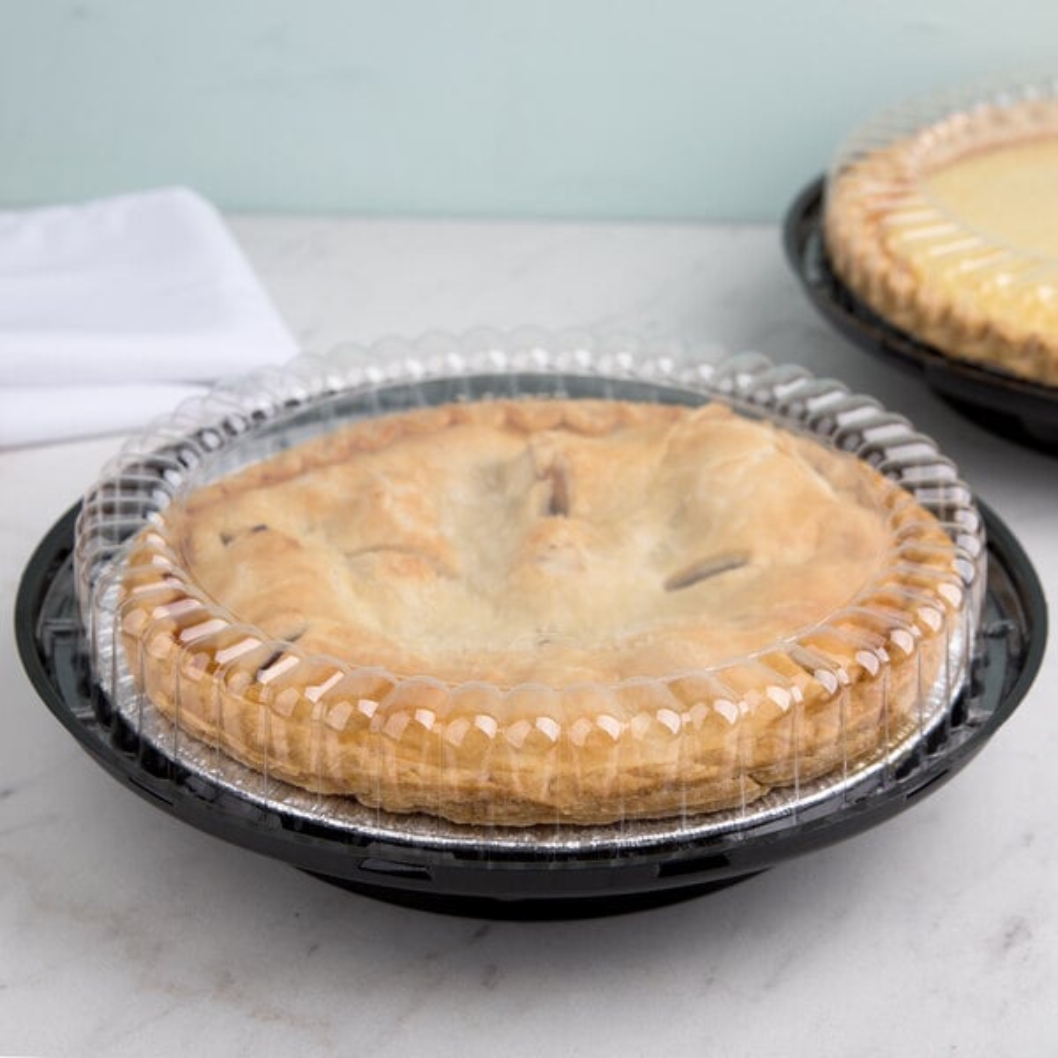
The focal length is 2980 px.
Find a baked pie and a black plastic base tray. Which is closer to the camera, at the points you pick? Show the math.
Baked pie: pixel (549, 609), depth ≈ 82.1 cm
Black plastic base tray: pixel (524, 868), depth ≈ 73.4 cm
Depths: 73.4 < 82.1
Answer: black plastic base tray
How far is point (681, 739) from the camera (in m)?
0.753
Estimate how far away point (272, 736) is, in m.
0.768
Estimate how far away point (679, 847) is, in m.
0.748
